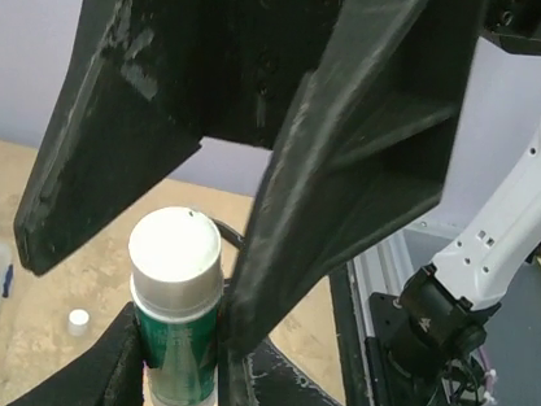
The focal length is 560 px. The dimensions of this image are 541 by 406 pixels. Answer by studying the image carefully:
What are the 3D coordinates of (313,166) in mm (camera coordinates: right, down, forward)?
(7, -6, 101)

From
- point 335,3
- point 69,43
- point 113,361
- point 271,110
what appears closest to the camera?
point 113,361

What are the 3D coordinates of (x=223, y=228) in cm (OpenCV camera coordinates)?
(-6.5, 3.5, 74.8)

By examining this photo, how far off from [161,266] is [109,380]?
24 millimetres

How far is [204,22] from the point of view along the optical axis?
6.29 inches

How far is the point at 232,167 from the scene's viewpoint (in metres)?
0.824

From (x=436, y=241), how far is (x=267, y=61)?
2.538 feet

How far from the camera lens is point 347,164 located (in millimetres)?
109

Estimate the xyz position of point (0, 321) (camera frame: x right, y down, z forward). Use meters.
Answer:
(-0.277, 0.121, 0.544)

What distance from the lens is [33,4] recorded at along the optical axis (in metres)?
0.682

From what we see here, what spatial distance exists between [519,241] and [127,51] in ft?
1.548

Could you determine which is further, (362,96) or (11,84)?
(11,84)

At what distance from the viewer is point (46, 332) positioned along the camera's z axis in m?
0.551

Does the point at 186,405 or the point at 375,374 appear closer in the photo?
the point at 186,405

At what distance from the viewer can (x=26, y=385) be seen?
1.650ft

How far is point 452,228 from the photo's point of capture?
91.9cm

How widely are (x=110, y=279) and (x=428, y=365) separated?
1.211 feet

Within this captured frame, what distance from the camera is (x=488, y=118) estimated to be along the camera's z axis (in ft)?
2.649

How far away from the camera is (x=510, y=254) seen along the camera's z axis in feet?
1.734

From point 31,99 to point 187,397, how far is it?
73.9 cm

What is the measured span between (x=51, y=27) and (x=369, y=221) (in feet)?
2.250

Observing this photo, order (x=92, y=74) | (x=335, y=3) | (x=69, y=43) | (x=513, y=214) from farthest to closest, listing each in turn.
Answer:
(x=69, y=43) → (x=513, y=214) → (x=335, y=3) → (x=92, y=74)
